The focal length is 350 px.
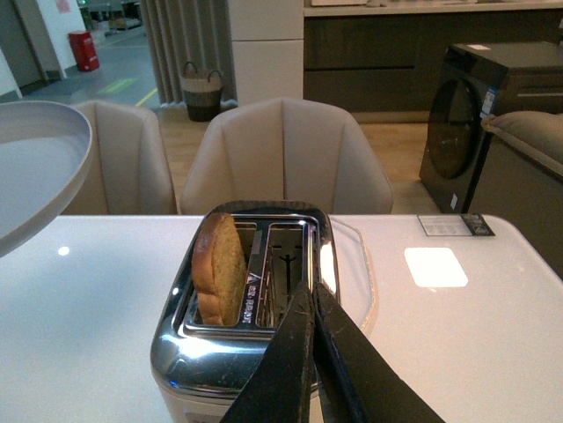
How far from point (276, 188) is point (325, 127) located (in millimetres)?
197

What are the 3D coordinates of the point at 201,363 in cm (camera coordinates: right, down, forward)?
(-5.8, 10.6, 25.1)

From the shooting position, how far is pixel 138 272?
610mm

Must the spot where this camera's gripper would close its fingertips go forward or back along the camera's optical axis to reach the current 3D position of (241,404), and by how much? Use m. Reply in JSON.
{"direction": "back", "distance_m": 0.041}

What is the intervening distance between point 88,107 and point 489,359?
1.025 m

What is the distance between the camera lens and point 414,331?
0.499 meters

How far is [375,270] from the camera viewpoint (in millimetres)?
602

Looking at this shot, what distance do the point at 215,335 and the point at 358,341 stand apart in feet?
0.708

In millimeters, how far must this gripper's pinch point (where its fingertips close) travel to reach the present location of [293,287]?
342

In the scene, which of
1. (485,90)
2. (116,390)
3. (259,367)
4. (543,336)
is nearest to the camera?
(259,367)

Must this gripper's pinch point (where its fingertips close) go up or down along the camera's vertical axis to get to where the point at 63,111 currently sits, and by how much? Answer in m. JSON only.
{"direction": "up", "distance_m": 0.113}

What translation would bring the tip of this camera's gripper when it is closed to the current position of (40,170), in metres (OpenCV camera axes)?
(-0.207, -0.060, 0.187)

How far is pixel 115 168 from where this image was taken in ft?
3.024

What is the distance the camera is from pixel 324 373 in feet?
0.266

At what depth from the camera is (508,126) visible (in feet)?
4.592

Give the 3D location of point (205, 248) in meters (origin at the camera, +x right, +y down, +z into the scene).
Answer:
(-0.064, 0.028, 0.295)

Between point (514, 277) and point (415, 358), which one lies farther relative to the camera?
point (514, 277)

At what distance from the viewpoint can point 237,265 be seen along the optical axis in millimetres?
363

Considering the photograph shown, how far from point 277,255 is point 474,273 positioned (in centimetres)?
38.5

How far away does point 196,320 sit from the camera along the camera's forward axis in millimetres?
289

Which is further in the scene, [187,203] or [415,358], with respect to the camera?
[187,203]

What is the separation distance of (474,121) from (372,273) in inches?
56.69

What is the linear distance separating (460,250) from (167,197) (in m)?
0.650

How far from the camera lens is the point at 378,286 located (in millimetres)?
569

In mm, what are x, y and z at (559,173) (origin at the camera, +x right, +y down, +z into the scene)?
(911, -139, 1139)

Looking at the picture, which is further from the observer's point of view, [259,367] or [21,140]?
[21,140]

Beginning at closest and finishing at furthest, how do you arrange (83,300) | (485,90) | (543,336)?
(543,336) → (83,300) → (485,90)
